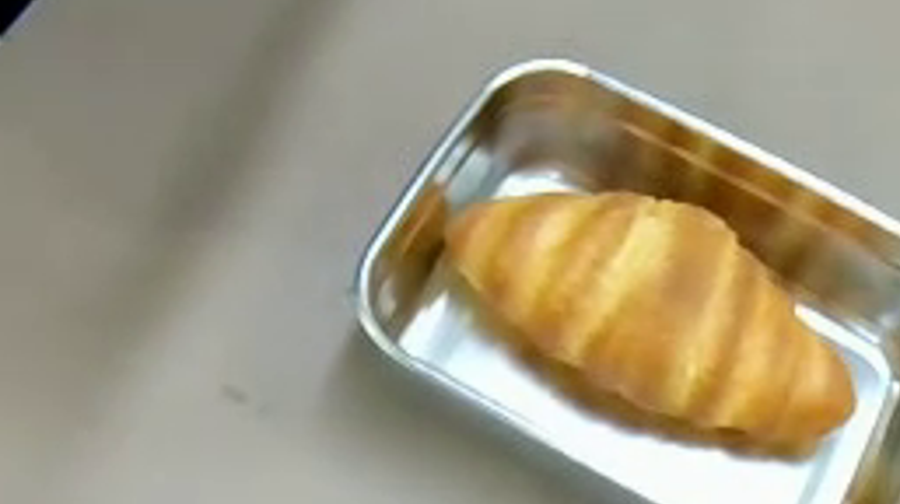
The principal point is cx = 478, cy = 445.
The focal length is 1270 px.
Determine the 3D coordinates of the golden croissant-shaped bread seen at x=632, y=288 in the camera frame, defined as x right, y up, z forward, and express them in centimetres.
4.8, 5.1, 40.3

